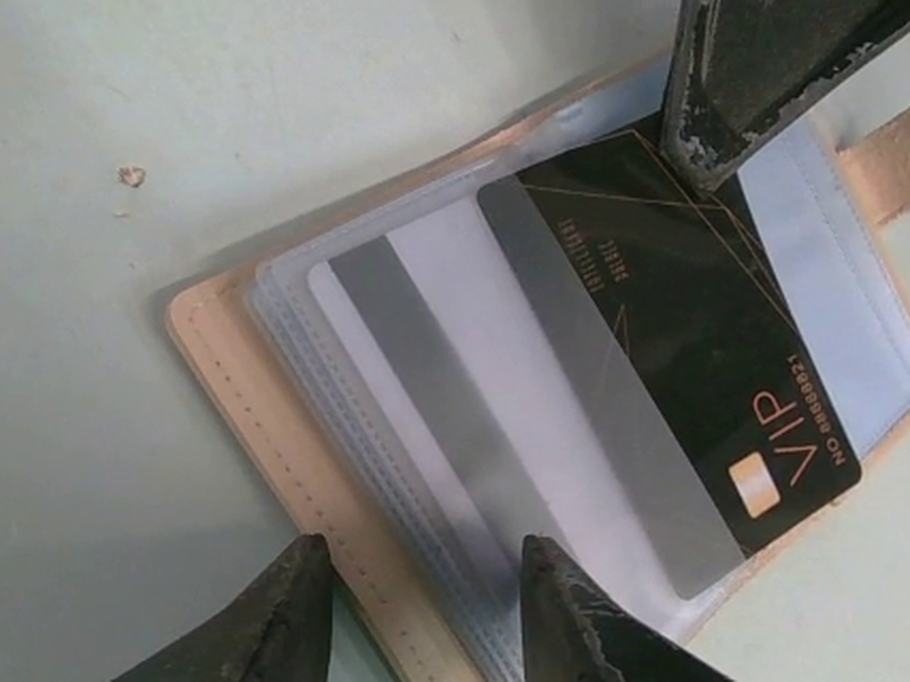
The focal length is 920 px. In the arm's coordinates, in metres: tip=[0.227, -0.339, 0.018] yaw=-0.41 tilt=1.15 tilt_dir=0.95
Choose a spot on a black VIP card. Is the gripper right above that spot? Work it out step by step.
Black VIP card: at (721, 342)
Spot straight below the gripper: (417, 559)
Offset right in the image ≈ 0.061 m
Offset up in the image ≈ 0.044 m
Image right, in the arm's axes = (cos(yaw), sin(yaw)) = (cos(-0.41), sin(-0.41)) = (0.917, -0.399)
Image up, in the arm's axes = (-sin(yaw), cos(yaw)) = (0.399, 0.917)
Move = offset right × image right + offset up × image up = 0.061 × (0.917, -0.399) + 0.044 × (0.399, 0.917) = (0.073, 0.016) m
Target = tip + move = (0.227, -0.339) + (0.073, 0.016) = (0.300, -0.323) m
Distance to move = √(0.073² + 0.016²) = 0.075 m
Lined up (within 0.02 m)? 0.075 ≥ 0.02, so no
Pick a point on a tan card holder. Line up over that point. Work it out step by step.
Tan card holder: at (380, 521)
Spot straight below the gripper: (417, 559)
Offset right in the image ≈ -0.006 m
Offset up in the image ≈ 0.007 m
Image right, in the arm's axes = (cos(yaw), sin(yaw)) = (cos(-0.41), sin(-0.41)) = (0.917, -0.399)
Image up, in the arm's axes = (-sin(yaw), cos(yaw)) = (0.399, 0.917)
Move = offset right × image right + offset up × image up = -0.006 × (0.917, -0.399) + 0.007 × (0.399, 0.917) = (-0.003, 0.009) m
Target = tip + move = (0.227, -0.339) + (-0.003, 0.009) = (0.224, -0.330) m
Distance to move = √((-0.003)² + 0.009²) = 0.009 m
Lined up before the move (within 0.02 m)? 0.009 < 0.02, so yes
